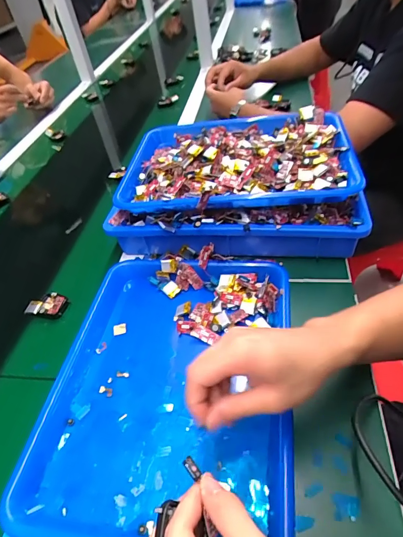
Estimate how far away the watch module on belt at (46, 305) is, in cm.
51.8
